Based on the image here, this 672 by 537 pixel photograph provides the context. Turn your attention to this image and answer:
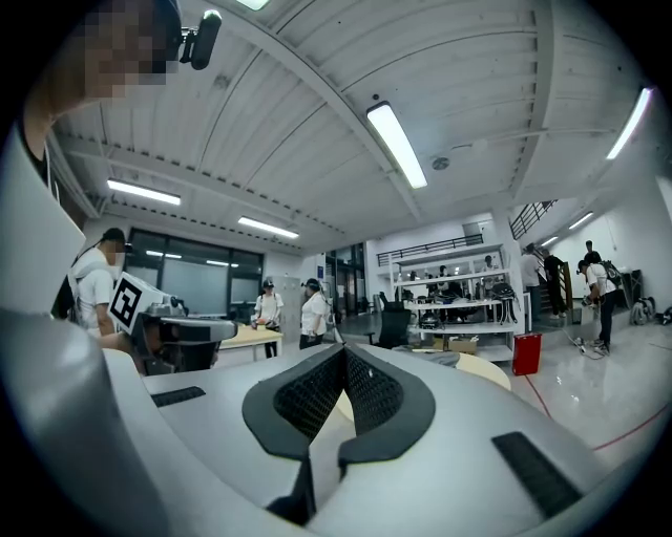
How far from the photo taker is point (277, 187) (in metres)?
2.059

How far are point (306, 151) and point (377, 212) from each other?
1.833 m

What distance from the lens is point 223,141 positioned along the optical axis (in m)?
1.151

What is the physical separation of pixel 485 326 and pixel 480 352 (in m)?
0.428

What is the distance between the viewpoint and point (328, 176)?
1.954 metres

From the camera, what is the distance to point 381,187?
2208 millimetres

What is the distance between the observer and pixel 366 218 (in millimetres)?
3210

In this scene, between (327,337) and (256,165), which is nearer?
(256,165)

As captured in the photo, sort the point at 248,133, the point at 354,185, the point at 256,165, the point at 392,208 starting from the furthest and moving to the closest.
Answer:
1. the point at 392,208
2. the point at 354,185
3. the point at 256,165
4. the point at 248,133

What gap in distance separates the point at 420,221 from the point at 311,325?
2.805m

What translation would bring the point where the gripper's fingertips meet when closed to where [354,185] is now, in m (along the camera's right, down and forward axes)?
(0.165, -1.281, 2.051)

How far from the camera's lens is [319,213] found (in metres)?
2.933

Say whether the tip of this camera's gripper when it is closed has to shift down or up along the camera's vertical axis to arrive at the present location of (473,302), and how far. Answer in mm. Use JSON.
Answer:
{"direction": "down", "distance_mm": 444}

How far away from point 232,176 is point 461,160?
3032 millimetres

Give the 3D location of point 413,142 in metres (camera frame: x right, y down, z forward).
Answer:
(0.769, -1.406, 1.395)

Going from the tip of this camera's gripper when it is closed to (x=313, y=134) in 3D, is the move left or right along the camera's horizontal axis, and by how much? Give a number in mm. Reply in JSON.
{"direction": "left", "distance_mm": 297}

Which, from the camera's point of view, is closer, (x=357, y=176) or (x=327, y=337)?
(x=357, y=176)

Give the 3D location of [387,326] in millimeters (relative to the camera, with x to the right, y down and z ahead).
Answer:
(698, 911, 2367)

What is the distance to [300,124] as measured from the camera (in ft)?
3.830

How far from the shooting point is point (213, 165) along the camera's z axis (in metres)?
1.414

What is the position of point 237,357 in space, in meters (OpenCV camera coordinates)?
(-2.108, 1.763, 2.581)

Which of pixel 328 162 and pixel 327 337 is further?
pixel 327 337

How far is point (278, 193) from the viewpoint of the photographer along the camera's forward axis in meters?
2.206

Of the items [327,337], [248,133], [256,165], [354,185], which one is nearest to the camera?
[248,133]

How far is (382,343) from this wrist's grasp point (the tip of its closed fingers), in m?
2.490

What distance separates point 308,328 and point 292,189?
2.113 m

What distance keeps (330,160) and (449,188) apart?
1.958m
